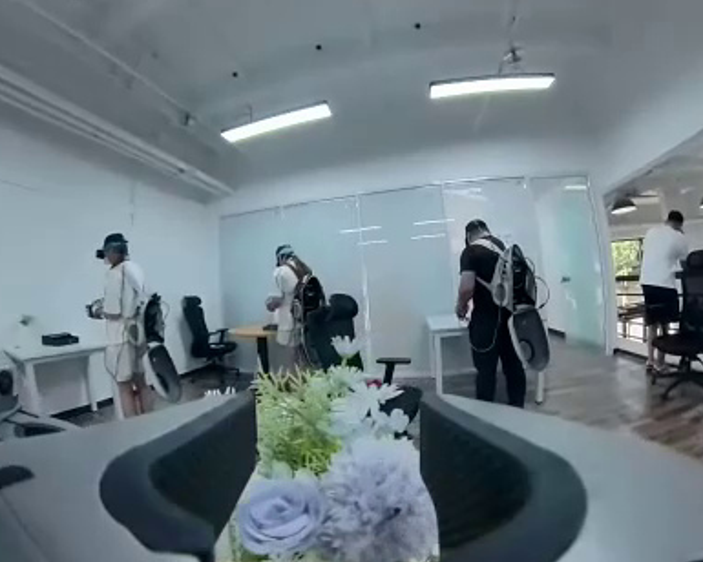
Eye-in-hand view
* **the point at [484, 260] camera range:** 1.98 m
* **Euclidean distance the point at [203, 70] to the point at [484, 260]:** 3.83 m
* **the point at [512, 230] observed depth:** 3.43 m
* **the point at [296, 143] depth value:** 4.02 m
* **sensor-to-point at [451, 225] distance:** 3.58 m
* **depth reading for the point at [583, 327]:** 3.30 m
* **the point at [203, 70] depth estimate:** 2.63 m
